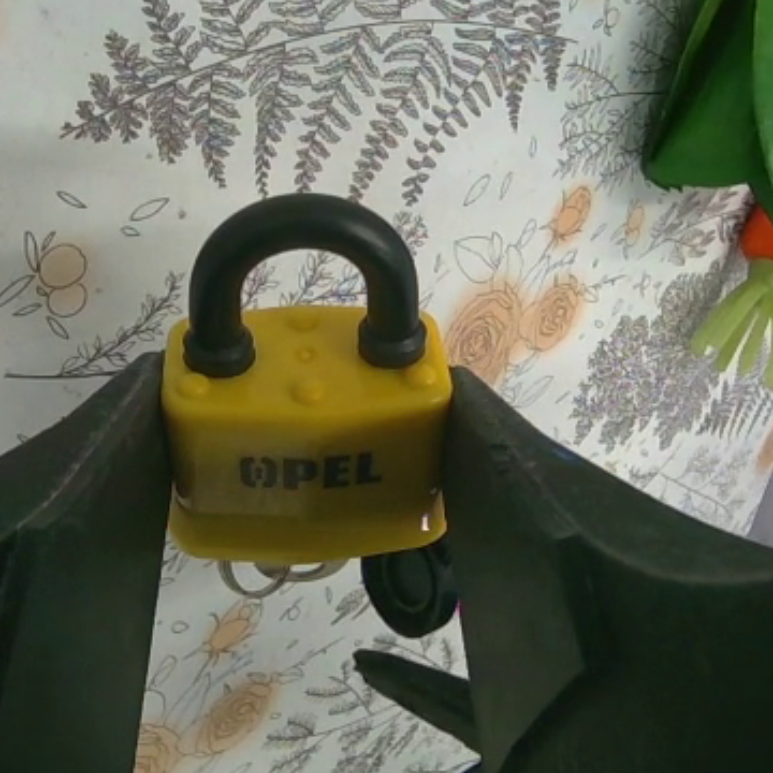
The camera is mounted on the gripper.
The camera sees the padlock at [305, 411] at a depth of 12.1 cm.
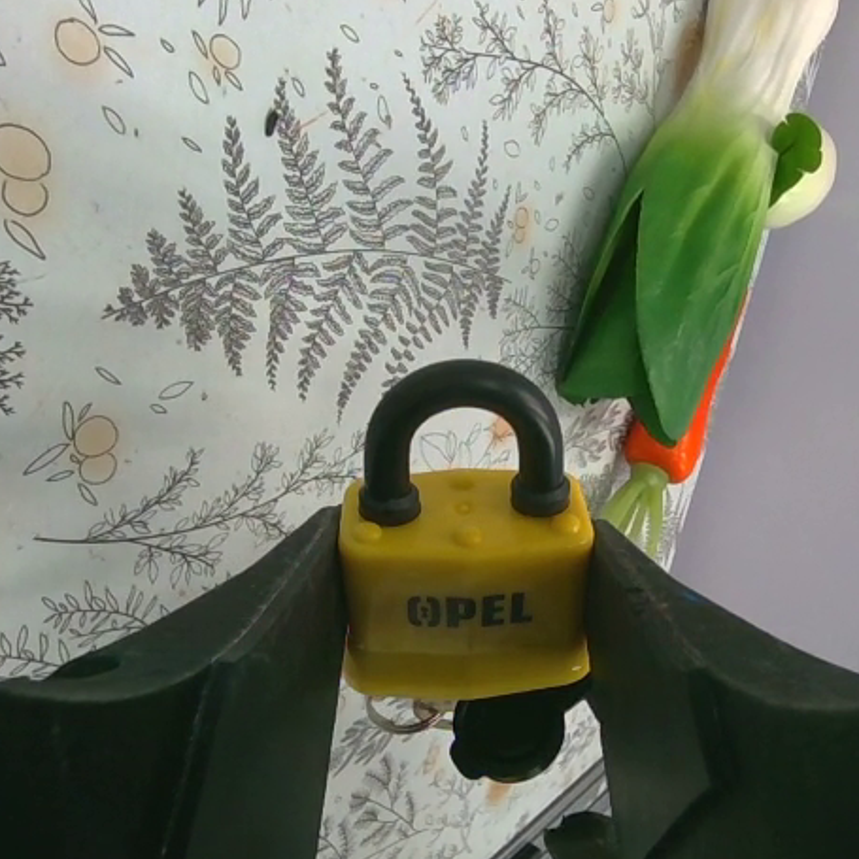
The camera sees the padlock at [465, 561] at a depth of 12.1 cm.
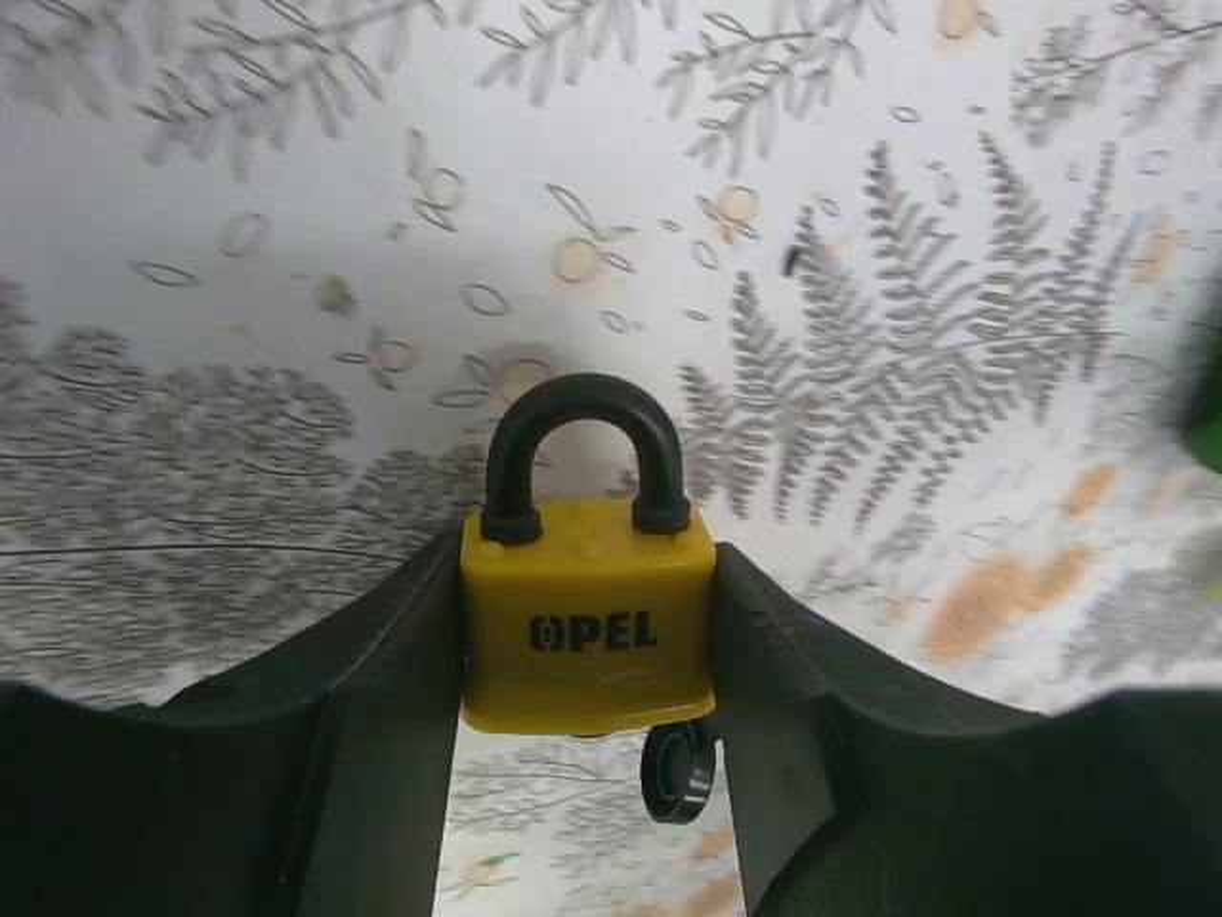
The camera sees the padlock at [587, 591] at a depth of 12.1 cm.
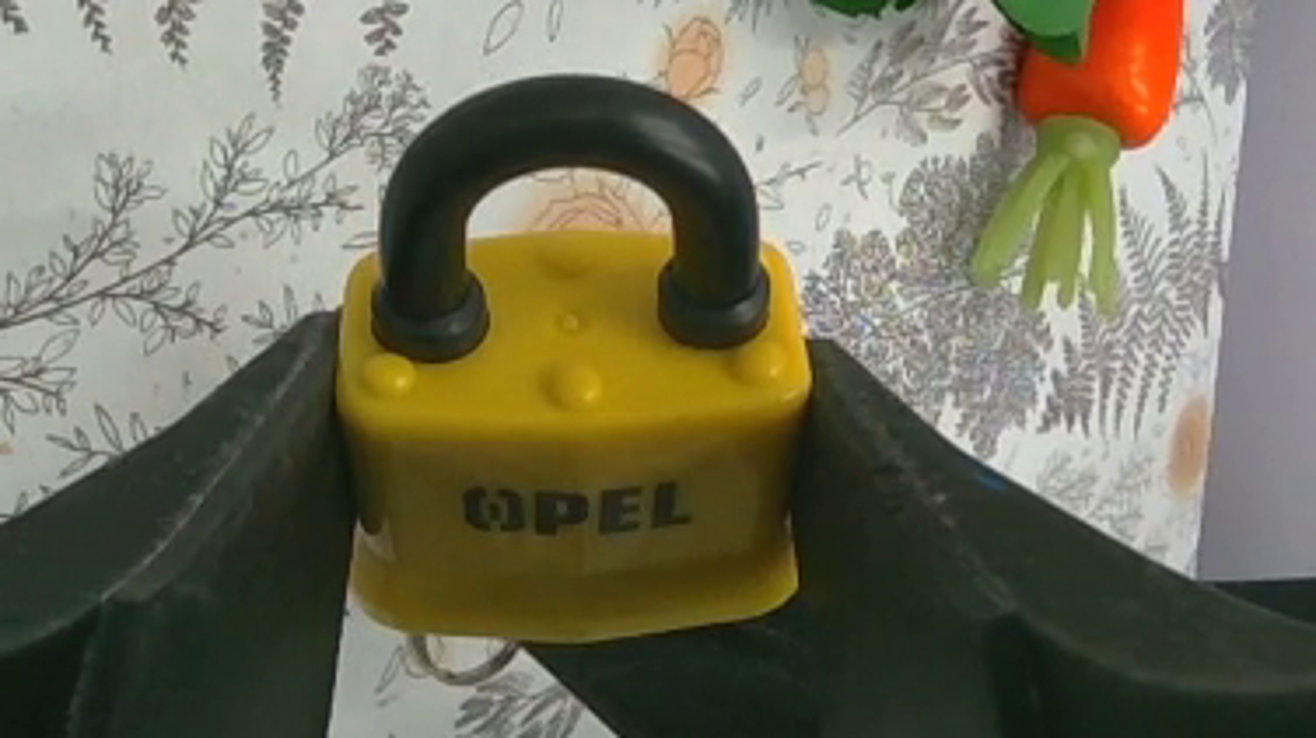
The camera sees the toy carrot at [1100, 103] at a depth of 37.5 cm.
